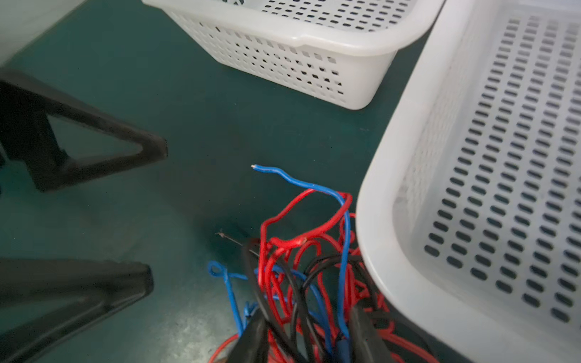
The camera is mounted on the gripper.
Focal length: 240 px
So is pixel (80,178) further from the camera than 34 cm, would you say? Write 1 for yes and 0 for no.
0
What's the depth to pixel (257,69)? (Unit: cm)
24.9 cm
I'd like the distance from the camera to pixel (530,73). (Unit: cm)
19.9 cm
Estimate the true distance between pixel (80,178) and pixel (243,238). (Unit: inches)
4.6 in
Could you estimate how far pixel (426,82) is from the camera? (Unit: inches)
4.2 in
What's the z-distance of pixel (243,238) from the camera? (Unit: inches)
8.3 in
